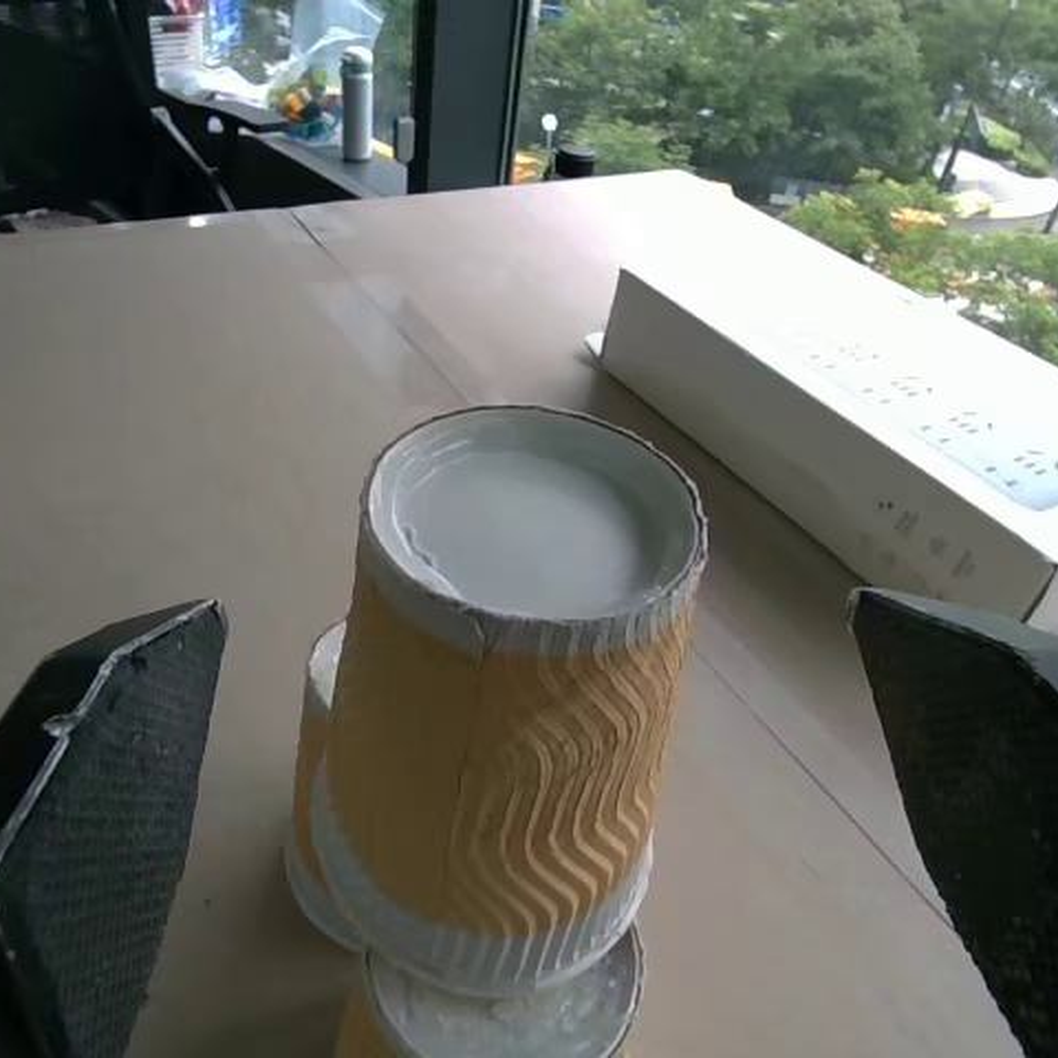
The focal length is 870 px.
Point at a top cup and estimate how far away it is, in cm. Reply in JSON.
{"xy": [512, 686], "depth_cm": 11.4}
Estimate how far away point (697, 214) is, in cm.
74.3
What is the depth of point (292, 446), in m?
0.424
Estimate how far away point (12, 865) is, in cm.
5.9
